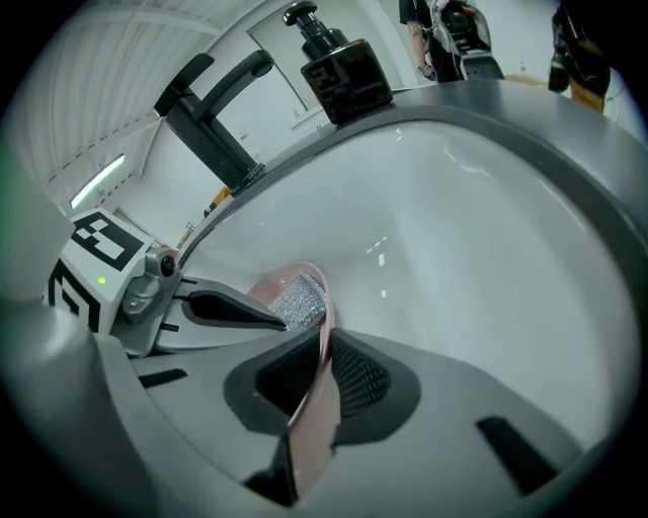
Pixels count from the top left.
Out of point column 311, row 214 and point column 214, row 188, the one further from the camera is point column 214, row 188.
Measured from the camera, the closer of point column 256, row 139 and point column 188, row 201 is point column 256, row 139.
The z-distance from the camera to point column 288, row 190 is 0.16 metres.
